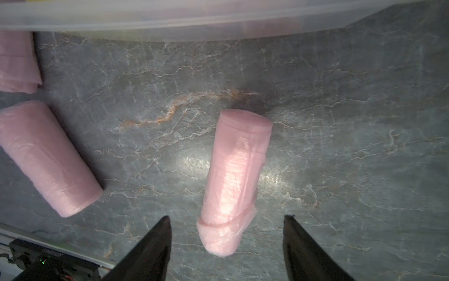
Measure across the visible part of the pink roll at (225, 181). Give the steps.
Actual span ≈ 4.5 cm
Endpoints: (207, 178), (256, 188)
Span in pixels = √((256 − 207)² + (188 − 178)²) = 50 px
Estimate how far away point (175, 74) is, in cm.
16.6
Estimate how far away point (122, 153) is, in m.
0.206
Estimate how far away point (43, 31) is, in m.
0.178
